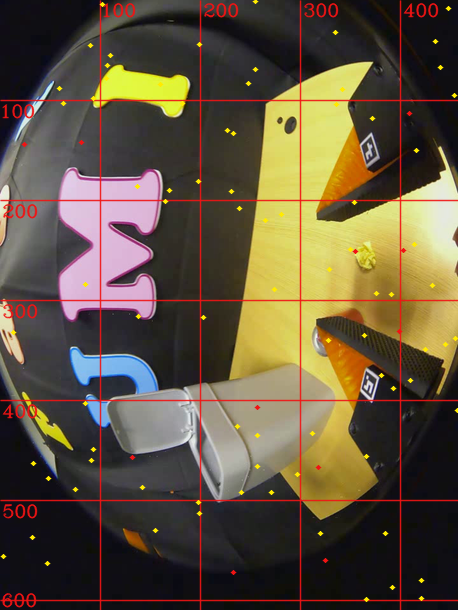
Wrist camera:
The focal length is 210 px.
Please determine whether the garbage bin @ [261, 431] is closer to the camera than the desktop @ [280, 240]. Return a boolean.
True

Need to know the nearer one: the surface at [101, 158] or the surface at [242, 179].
The surface at [101, 158].

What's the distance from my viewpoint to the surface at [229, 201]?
52.2 cm.

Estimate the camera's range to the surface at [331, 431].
36.1 cm.

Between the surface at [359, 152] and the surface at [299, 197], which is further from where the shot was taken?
The surface at [299, 197].

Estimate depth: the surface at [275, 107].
41.2 cm.

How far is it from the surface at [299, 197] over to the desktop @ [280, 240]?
13.2 cm.

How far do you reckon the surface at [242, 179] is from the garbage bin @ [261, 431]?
62.2 cm.

